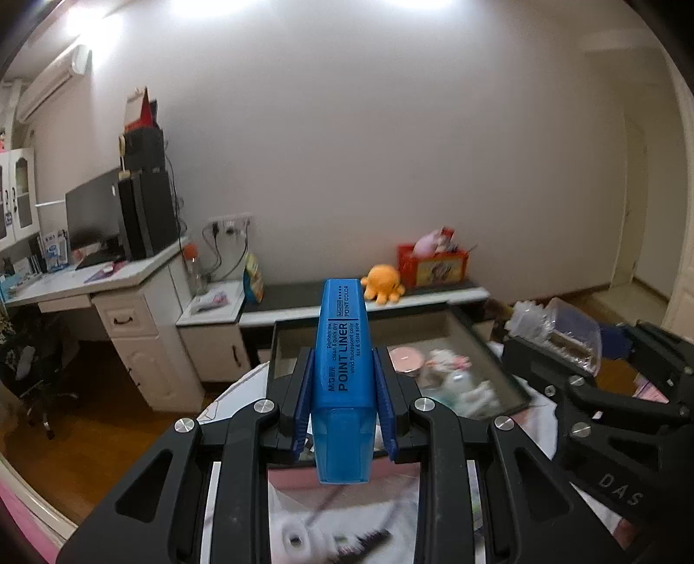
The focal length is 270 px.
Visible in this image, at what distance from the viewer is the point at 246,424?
67 millimetres

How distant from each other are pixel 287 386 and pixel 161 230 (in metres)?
1.199

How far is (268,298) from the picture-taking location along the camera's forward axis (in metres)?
1.227

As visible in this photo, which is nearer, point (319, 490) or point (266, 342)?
point (319, 490)

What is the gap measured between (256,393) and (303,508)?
0.571ft

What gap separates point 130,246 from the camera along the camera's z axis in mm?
861

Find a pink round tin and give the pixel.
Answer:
(407,360)

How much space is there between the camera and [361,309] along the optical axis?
127mm

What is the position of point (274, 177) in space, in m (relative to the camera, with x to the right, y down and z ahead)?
(-0.309, -0.510, 1.165)

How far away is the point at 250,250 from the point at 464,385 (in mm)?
1223

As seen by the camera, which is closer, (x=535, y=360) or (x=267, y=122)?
(x=535, y=360)

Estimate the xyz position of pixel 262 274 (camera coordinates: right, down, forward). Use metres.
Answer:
(-0.405, -0.054, 1.350)

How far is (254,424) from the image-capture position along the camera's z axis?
0.223 ft

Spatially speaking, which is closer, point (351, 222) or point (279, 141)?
point (279, 141)

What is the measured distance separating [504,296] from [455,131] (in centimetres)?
116.0

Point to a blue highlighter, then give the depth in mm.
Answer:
(345, 360), 106 mm

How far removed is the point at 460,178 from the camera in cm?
127.9

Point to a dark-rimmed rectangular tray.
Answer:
[278, 347]

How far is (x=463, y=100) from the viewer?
1.093 m

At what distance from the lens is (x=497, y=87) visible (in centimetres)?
105.9
